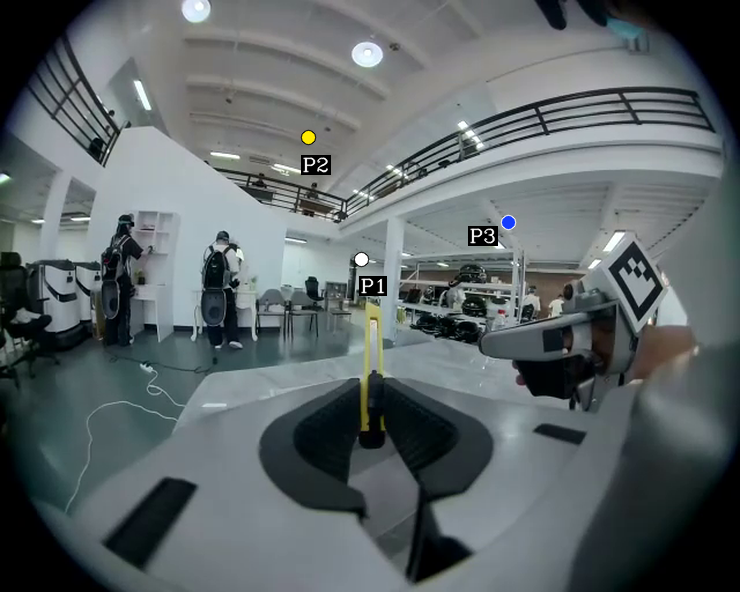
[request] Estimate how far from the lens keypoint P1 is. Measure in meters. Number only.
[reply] 5.60
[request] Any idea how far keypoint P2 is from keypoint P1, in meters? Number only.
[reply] 4.43
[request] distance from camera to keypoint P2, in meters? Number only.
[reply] 4.24
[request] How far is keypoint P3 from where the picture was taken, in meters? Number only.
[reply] 2.97
